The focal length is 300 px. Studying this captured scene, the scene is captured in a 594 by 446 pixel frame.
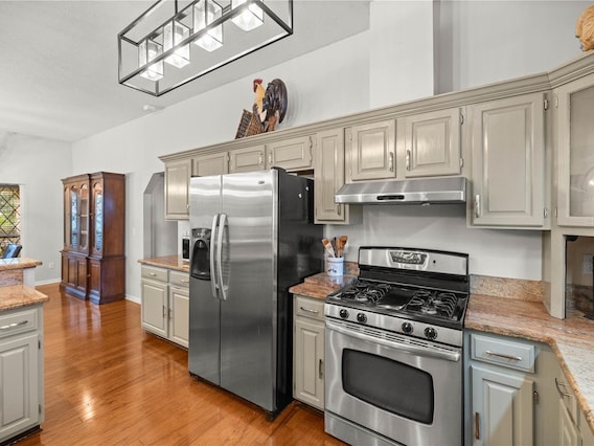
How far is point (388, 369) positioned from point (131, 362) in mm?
2571

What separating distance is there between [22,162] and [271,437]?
690 centimetres

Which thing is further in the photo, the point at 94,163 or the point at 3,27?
the point at 94,163

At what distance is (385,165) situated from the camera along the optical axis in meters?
2.24

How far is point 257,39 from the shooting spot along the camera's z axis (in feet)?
9.16

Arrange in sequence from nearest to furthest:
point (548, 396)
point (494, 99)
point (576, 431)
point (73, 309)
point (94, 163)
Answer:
point (576, 431)
point (548, 396)
point (494, 99)
point (73, 309)
point (94, 163)

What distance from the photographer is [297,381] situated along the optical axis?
2296 mm

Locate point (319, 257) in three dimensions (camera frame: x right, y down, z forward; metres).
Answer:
(0.20, 0.31, 2.81)

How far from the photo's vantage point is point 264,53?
10.1ft

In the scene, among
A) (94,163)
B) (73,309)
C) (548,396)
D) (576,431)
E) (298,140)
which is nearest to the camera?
(576,431)

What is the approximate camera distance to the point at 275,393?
7.28 ft

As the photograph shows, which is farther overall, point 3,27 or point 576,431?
point 3,27

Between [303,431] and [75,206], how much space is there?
570 centimetres

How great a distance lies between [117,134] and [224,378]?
4.91m

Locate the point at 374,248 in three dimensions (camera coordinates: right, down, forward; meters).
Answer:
(0.64, 0.21, 2.51)

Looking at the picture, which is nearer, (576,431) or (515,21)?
(576,431)

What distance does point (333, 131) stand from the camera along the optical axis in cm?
248

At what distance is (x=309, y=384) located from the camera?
2233mm

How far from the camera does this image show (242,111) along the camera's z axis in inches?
142

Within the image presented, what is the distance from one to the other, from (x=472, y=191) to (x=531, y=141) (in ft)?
1.29

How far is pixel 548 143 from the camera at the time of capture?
1.74m

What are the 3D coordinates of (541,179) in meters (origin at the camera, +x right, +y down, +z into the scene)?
(1.37, -0.24, 1.74)

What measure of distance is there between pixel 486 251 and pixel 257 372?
74.2 inches
